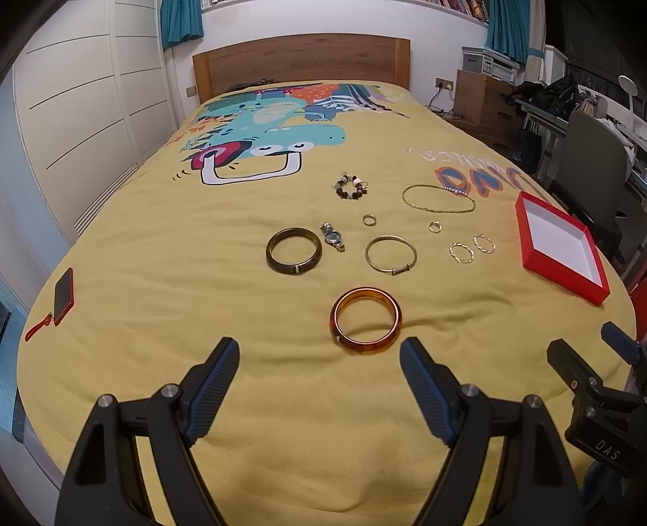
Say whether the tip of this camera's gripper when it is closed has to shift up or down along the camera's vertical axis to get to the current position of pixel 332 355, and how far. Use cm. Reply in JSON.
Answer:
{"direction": "down", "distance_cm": 4.7}

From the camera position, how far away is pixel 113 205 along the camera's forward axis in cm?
53.2

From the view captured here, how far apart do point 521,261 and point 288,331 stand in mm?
364

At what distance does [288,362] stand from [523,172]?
2.801 feet

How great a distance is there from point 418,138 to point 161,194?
762mm

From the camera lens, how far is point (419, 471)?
0.144m

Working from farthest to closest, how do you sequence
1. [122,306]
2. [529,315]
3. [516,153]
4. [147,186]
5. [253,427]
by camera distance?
1. [516,153]
2. [147,186]
3. [122,306]
4. [529,315]
5. [253,427]

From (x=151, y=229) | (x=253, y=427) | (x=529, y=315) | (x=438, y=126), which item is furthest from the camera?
(x=438, y=126)

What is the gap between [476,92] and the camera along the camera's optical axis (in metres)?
1.174

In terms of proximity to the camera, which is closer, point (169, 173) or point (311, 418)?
point (311, 418)

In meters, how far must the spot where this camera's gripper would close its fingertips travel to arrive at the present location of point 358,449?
0.124

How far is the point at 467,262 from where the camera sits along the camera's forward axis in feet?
0.977

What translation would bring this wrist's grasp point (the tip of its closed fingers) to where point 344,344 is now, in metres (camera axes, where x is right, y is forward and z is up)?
(0.025, 0.111, -0.038)

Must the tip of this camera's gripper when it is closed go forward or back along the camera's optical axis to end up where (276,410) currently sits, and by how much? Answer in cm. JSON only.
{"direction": "forward", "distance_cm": 6.9}

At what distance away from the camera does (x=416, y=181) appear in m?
0.437

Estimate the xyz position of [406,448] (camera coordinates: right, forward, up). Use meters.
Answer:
(0.072, 0.163, -0.148)

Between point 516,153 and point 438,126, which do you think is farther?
point 516,153

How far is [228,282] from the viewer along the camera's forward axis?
302mm

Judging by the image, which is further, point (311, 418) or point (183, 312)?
point (183, 312)

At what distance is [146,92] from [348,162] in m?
1.628

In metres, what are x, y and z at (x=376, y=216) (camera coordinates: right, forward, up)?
(0.085, 0.367, 0.086)

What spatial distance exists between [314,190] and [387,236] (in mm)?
163

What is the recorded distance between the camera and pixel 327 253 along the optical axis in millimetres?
326

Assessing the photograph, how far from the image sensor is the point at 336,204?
392 millimetres

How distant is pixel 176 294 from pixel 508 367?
408 millimetres

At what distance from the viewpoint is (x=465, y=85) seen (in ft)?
4.139

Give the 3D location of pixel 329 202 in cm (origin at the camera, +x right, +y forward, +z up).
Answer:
(1.4, 39.7, 11.6)
